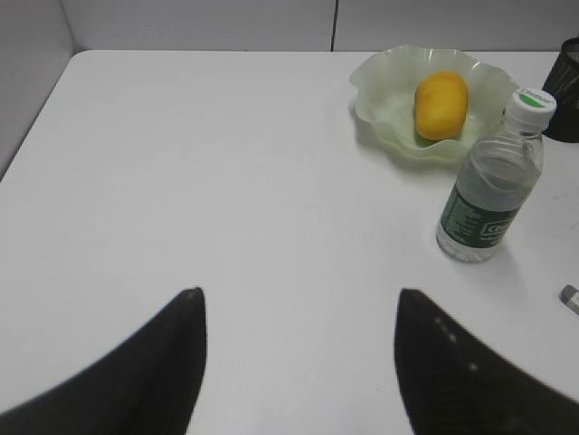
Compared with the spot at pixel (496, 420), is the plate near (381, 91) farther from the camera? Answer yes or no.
Yes.
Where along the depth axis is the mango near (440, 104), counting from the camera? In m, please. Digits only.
0.526
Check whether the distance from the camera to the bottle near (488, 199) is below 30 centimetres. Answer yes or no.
No.
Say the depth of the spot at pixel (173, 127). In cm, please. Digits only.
55.5
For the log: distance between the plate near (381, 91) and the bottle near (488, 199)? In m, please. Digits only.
0.267
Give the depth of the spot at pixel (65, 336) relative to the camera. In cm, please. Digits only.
36.6
